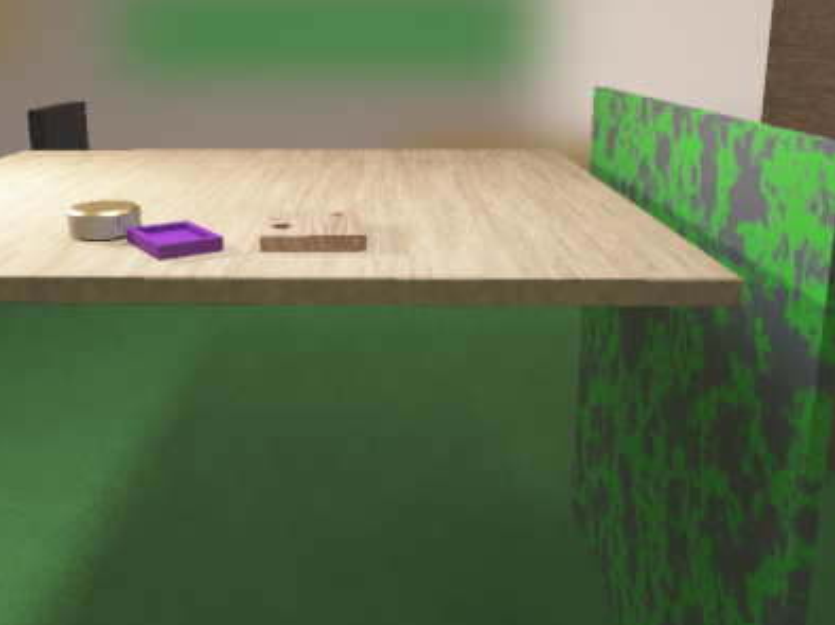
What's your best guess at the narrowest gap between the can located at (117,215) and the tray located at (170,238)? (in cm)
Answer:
1.2
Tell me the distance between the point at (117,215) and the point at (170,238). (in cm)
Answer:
7.4
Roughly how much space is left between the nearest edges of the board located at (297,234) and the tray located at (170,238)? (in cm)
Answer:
4.1
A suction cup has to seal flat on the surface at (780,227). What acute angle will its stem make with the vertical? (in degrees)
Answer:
90
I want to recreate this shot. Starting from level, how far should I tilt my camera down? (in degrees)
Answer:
18
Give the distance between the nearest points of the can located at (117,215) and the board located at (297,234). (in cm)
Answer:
15.4
